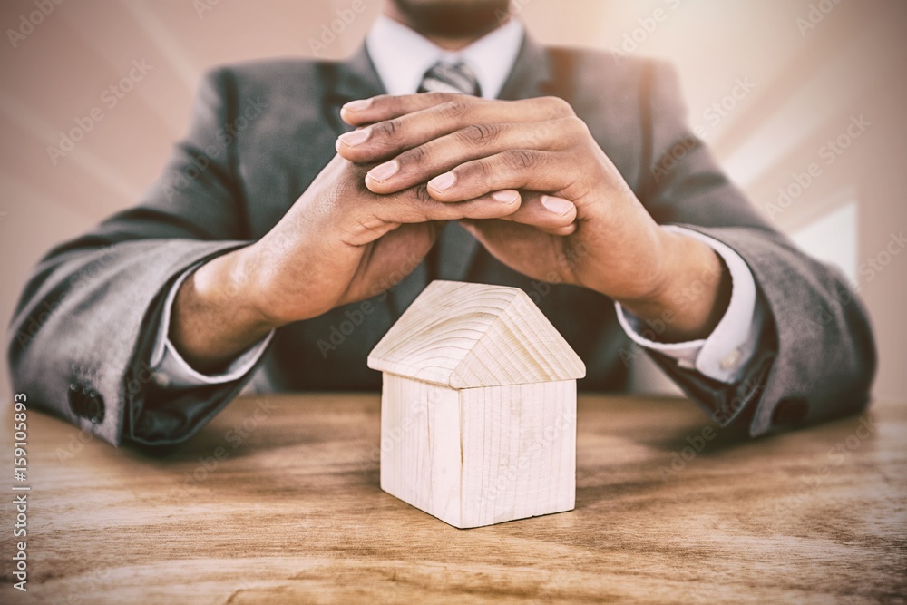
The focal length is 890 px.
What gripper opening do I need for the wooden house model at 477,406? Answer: 8.9 cm
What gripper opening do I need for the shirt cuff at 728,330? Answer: 7.2 cm
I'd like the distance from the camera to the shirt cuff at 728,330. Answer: 53.1 cm
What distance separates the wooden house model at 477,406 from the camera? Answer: 38.6 cm
